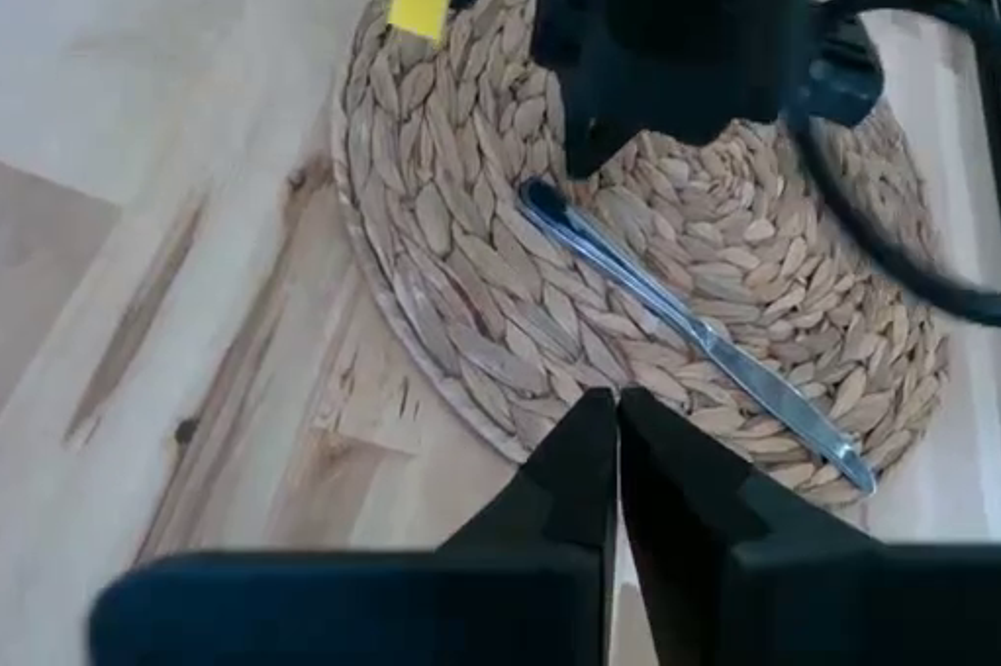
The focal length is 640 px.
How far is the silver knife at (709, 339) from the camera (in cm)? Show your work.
Actual size ≈ 21.8 cm
Edge pixels: (521, 188), (875, 474)
Size in pixels = √((875 − 521)² + (474 − 188)²) = 455 px
Distance from the camera = focal length × actual size ÷ size in pixels = 640 × 21.8 ÷ 455 = 30.7 cm
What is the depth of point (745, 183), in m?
0.34
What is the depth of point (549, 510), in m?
0.07
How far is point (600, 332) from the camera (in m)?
0.28
